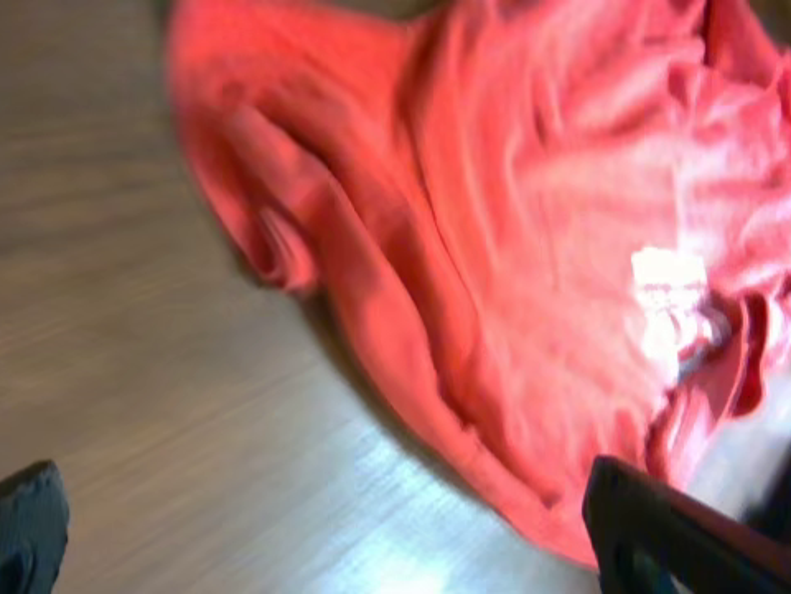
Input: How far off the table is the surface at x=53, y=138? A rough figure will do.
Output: 0 mm
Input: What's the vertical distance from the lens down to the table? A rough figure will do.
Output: 187 mm
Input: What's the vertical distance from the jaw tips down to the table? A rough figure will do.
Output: 99 mm
